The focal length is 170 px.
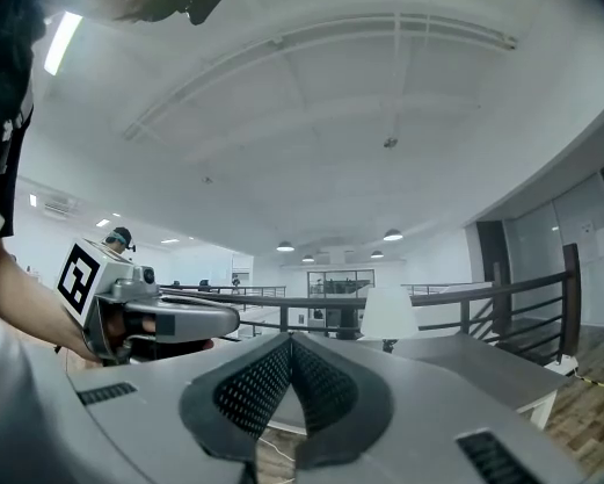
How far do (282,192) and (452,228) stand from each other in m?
4.314

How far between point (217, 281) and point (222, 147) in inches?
205.41

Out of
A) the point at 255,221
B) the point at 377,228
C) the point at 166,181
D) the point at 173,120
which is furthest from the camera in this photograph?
the point at 377,228

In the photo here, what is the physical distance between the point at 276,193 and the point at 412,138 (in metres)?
3.411

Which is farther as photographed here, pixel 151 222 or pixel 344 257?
pixel 344 257

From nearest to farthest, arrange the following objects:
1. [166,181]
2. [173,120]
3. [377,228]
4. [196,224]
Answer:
[173,120]
[166,181]
[196,224]
[377,228]

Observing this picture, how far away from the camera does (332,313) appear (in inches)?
333.69

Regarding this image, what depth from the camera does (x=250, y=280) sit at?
21.849 ft

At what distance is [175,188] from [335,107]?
151.88 inches

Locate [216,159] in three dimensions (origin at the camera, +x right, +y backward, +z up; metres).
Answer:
(-1.795, -3.311, 1.768)

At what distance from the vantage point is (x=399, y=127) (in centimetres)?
259.6

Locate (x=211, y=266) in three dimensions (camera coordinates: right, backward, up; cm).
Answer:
(-371.2, -664.9, -98.8)

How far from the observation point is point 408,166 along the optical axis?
356.8 cm

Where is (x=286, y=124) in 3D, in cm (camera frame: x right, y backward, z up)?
(-23.3, -268.9, 199.4)

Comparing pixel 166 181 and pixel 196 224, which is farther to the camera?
pixel 196 224

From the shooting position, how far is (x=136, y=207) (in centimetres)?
341.3

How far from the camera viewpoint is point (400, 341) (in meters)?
1.023

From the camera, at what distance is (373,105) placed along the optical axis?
2254 millimetres

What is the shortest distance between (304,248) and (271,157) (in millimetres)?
4599

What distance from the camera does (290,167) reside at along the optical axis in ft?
12.360

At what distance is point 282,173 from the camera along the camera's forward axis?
3.947 meters

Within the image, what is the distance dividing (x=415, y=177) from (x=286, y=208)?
3.691m

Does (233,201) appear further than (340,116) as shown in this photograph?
Yes
